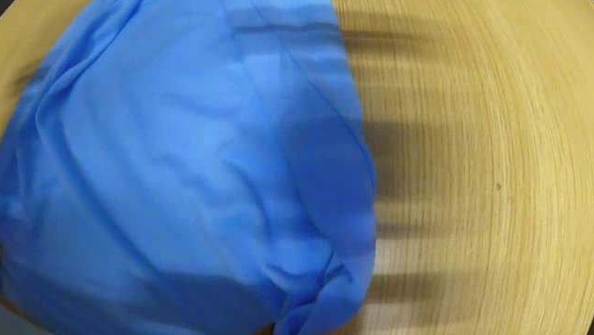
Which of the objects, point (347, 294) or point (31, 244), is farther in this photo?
point (31, 244)

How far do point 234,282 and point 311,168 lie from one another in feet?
0.235

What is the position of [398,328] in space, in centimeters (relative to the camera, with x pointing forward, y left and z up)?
(11.7, -5.1, -8.6)

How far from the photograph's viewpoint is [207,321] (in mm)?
128

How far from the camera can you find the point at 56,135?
0.161m

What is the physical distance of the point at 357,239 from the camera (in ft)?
0.403

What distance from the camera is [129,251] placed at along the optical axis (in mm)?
140

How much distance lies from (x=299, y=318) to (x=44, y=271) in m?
0.182

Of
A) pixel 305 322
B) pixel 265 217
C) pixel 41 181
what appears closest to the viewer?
pixel 305 322

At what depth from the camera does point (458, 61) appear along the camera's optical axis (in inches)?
6.05

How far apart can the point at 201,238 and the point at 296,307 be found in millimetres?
59

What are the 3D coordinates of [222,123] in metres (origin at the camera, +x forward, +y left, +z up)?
(0.149, 0.038, 0.026)

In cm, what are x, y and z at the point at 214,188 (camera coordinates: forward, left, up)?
(14.0, 4.0, -1.1)

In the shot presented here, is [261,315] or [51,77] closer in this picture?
[261,315]

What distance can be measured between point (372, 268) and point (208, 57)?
6.15 inches

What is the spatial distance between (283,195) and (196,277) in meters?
0.064

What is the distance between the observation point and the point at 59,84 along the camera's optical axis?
16.5 cm

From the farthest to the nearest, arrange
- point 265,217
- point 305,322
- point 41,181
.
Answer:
point 41,181 → point 265,217 → point 305,322

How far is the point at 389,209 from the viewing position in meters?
0.134

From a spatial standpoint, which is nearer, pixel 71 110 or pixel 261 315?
pixel 261 315

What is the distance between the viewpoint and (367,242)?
4.81 inches

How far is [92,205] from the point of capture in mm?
147

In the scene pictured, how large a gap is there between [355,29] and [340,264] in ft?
0.502
